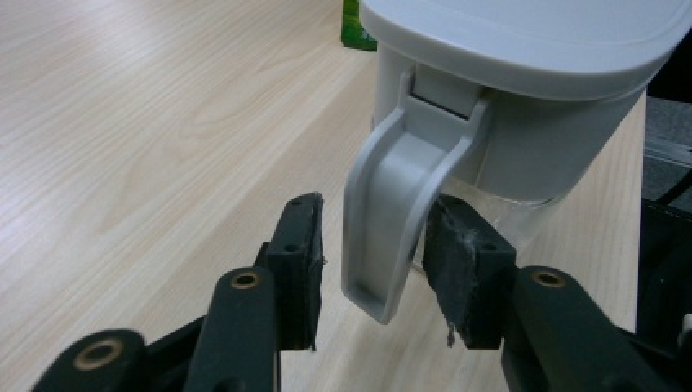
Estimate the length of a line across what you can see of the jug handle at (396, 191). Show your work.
Physical size: about 7.2 cm
Opposite edges: (345, 295), (439, 108)
Apparent size = sqrt((439 - 345)^2 + (295 - 108)^2) = 209 px
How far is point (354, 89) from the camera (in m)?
0.258
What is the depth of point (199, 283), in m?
0.164
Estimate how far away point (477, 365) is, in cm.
14.2
